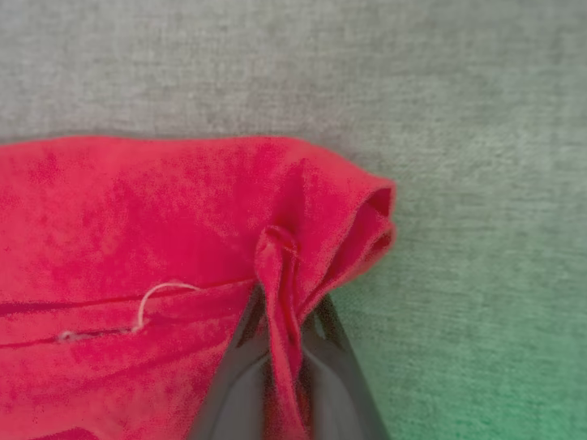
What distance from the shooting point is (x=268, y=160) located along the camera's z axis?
0.278ft

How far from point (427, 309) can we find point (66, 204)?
0.285ft

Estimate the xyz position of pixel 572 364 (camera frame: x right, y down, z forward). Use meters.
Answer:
(0.057, 0.029, 0.081)

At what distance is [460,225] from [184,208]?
0.060 metres

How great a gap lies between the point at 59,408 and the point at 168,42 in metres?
0.094

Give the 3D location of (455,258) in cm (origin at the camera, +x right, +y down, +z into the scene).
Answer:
(3.4, 0.8, 8.5)

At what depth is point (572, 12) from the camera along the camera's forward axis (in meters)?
0.080

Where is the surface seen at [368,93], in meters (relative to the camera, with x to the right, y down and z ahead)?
(0.017, -0.028, 0.088)

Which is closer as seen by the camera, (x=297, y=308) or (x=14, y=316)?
(x=297, y=308)

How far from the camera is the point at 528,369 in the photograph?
83 mm

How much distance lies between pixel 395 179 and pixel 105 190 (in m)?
0.066

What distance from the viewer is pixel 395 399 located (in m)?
0.089

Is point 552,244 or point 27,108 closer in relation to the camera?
point 552,244

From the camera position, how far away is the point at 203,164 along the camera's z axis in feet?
0.286

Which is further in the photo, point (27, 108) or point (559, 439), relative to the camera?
point (27, 108)

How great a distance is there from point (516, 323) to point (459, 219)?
0.080 ft

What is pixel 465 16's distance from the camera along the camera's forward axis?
0.276 ft

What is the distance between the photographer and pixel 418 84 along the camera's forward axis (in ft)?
0.282

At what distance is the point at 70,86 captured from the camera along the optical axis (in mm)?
103

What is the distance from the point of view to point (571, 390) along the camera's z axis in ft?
0.268

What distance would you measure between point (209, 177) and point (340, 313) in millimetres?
42
